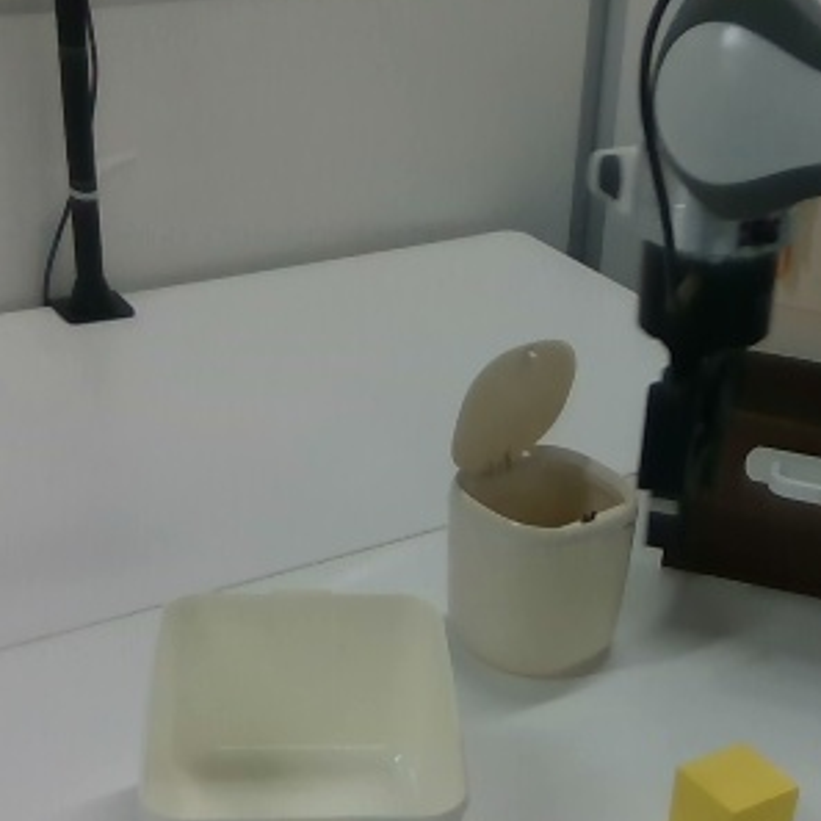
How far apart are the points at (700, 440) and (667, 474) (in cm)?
3.2
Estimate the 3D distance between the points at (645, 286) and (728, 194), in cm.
17.0
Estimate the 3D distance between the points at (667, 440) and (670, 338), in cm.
5.7
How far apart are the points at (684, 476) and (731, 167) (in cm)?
21.3
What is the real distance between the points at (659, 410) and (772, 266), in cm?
9.8
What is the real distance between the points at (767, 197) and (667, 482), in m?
0.207
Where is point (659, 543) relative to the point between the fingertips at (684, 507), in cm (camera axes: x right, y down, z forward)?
-1.7, 2.4, -4.0
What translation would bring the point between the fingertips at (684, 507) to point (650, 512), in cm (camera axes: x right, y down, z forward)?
-2.2, 0.7, -4.9
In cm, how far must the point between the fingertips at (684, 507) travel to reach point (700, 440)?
7.7
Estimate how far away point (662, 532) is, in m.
0.947
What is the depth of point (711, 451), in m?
1.021
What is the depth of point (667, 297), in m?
0.898
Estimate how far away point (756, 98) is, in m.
0.706
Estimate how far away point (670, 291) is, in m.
0.895
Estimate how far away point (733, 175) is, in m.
0.730
